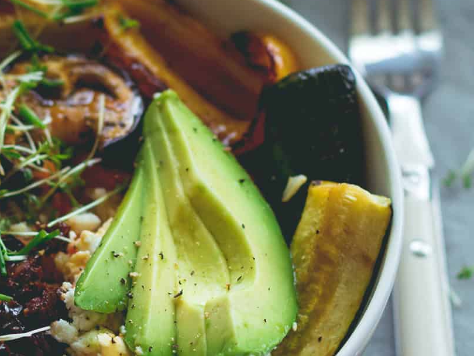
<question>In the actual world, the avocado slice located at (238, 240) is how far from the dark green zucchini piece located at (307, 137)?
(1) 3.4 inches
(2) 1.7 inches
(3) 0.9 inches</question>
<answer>2</answer>
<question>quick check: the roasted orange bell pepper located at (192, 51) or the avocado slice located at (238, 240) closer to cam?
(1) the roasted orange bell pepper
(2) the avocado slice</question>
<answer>2</answer>
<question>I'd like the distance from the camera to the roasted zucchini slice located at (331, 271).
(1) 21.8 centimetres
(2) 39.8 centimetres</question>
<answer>2</answer>
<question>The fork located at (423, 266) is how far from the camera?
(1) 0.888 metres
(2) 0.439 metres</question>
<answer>2</answer>
